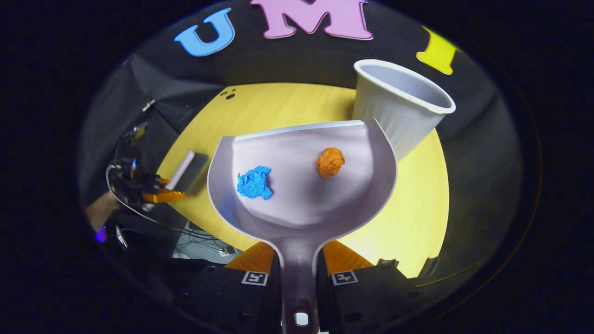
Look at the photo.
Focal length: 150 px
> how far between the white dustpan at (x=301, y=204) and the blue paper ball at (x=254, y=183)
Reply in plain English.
6.2 centimeters or so.
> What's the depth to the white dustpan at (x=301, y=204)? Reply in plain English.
Roughly 15.3 centimeters.
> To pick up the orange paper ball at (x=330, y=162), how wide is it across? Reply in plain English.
Just about 2.7 centimeters.
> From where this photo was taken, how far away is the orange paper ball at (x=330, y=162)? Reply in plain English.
Depth: 15.7 centimeters.
